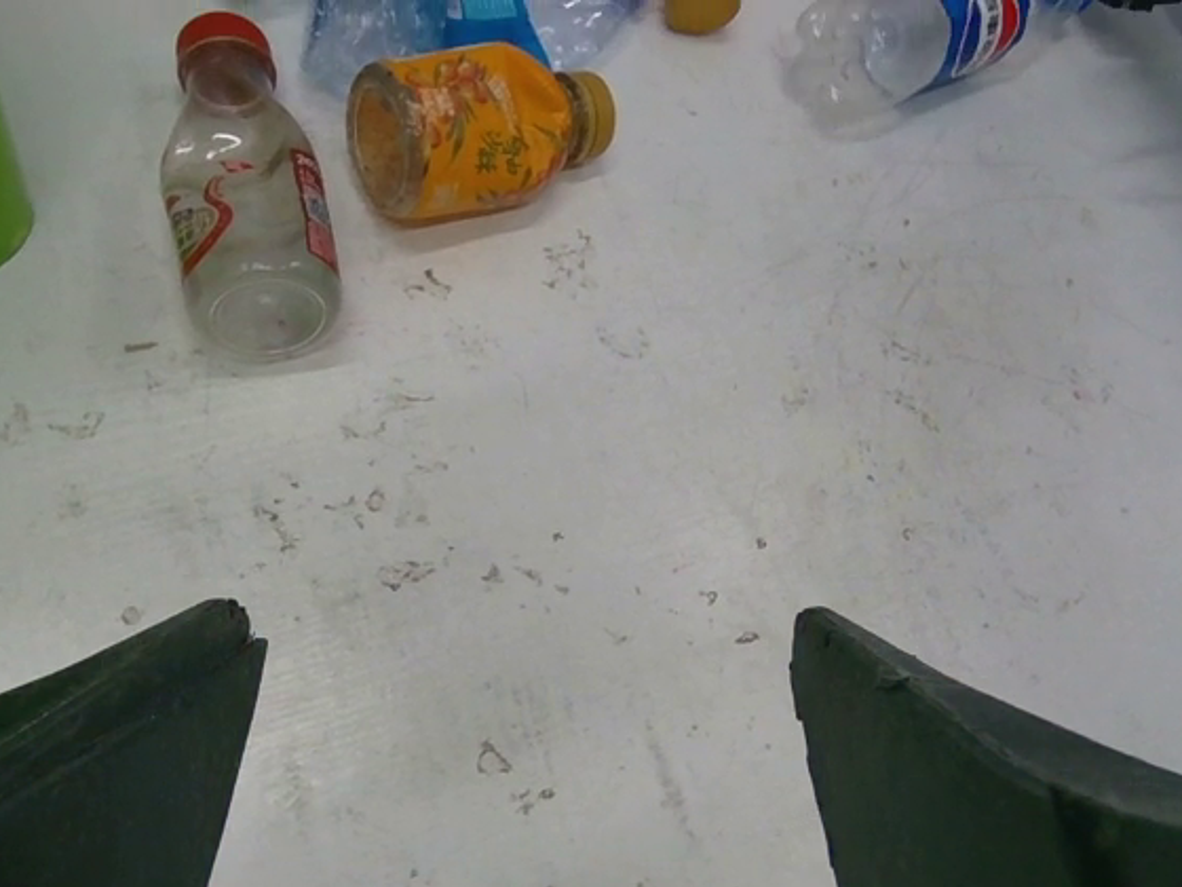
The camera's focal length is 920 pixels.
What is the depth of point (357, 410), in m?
0.379
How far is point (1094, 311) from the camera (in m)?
0.515
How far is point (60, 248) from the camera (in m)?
0.368
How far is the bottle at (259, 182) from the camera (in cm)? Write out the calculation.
True size ≈ 5.9 cm
Endpoints: (164, 203), (319, 169)
Size in the image = √((319 - 164)² + (203 - 169)²) = 159 px
Depth = focal length × true size / size in the image = 920 × 5.9 / 159 = 34.1 cm
